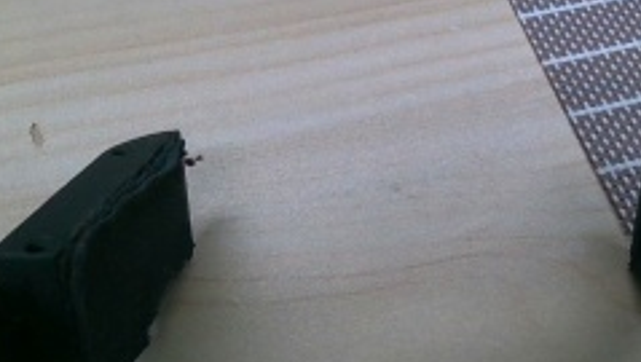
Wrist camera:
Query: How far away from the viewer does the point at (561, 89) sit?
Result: About 4.4 inches
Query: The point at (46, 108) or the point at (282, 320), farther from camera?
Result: The point at (46, 108)
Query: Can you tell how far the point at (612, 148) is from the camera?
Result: About 4.2 inches
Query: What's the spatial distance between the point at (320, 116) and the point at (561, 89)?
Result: About 1.9 inches
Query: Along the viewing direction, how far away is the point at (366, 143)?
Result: About 4.3 inches
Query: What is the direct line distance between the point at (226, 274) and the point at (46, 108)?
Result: About 2.0 inches
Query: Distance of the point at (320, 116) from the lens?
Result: About 4.5 inches
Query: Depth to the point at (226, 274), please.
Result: About 4.0 inches
